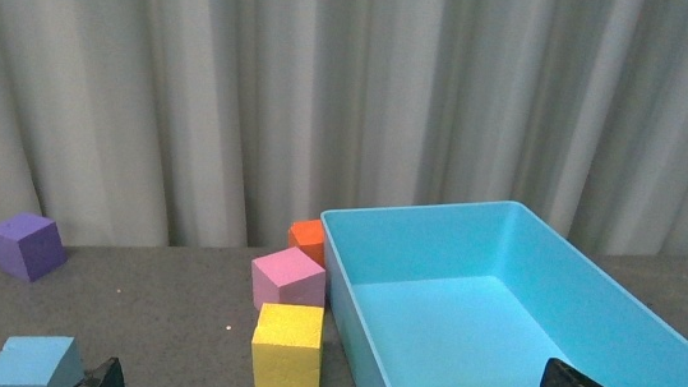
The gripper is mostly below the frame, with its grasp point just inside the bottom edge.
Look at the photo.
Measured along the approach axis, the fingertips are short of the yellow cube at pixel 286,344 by 26.2 centimeters.
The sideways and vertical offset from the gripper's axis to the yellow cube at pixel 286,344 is 0.4 centimeters left and 21.1 centimeters down.
